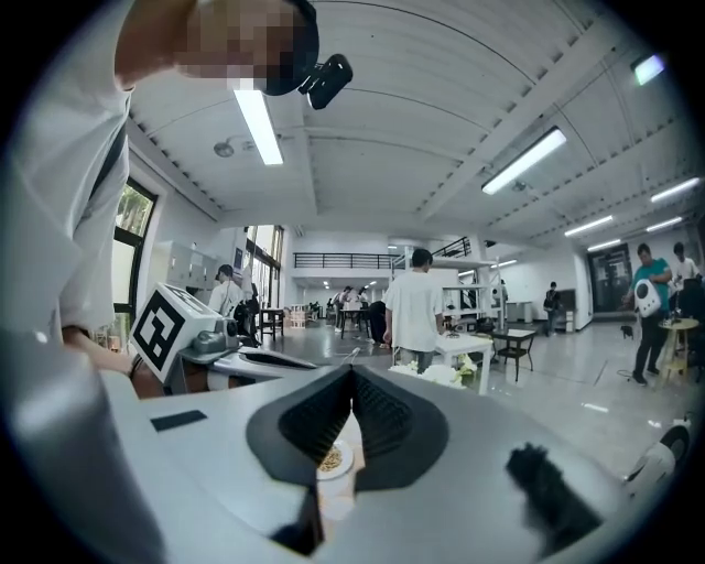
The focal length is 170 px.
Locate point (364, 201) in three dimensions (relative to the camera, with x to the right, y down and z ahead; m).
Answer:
(0.175, -1.424, 2.743)

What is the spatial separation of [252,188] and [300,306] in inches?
148.51

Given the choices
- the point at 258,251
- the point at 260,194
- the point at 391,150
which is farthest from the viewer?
the point at 258,251

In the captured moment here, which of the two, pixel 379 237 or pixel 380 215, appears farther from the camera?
pixel 379 237

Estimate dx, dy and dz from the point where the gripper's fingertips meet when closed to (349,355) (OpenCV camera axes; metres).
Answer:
(-0.072, 1.273, 2.750)

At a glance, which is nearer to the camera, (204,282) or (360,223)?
(204,282)

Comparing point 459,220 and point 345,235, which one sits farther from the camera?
point 345,235

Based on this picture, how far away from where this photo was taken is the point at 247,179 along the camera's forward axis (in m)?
1.967

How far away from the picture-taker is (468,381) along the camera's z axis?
6.302 feet

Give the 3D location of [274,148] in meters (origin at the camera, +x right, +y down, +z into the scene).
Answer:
(-0.727, -1.230, 1.195)

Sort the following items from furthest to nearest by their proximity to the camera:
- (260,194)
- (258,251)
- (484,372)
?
(258,251) > (260,194) > (484,372)

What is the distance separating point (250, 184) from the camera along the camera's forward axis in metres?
2.095

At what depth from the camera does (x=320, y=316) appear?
209.37 inches

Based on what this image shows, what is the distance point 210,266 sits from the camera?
206.5 cm

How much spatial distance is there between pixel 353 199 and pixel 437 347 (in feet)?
8.387

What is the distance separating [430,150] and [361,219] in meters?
1.609

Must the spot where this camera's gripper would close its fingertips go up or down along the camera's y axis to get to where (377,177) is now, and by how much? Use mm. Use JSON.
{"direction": "up", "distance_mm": 1558}

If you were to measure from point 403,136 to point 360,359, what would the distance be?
3.354 meters

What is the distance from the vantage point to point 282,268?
495.9 centimetres

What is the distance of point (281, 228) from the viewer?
496.6 cm

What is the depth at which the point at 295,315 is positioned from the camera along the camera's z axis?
5153 mm

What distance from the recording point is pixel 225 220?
2.673 metres

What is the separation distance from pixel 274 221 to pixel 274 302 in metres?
2.943

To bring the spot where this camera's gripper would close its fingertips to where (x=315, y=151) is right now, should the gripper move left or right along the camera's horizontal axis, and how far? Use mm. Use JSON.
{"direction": "left", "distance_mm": 451}

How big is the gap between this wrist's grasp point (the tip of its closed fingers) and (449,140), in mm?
2372

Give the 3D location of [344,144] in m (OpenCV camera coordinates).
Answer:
(-0.113, -1.569, 1.580)

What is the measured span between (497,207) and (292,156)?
3701 mm
